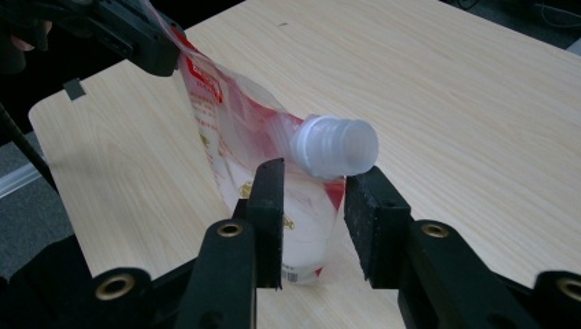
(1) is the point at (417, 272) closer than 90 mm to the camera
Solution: yes
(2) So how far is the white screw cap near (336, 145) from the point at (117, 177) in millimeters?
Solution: 326 mm
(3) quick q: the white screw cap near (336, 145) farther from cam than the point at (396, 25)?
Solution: no
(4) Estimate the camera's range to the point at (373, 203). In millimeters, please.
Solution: 75 mm
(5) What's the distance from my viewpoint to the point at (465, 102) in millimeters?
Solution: 354 mm
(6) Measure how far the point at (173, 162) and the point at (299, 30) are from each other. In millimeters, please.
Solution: 280 mm
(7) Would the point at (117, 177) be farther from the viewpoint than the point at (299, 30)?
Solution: no
